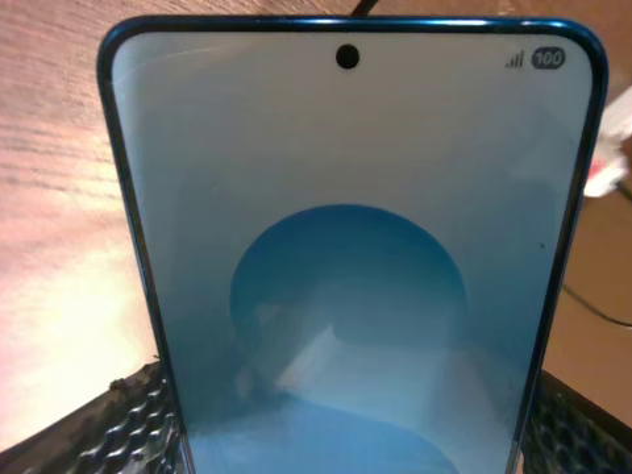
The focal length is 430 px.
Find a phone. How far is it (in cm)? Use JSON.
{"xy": [352, 153], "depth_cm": 6.9}
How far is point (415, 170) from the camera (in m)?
0.070
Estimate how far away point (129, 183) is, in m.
0.073
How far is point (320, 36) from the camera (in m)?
0.063
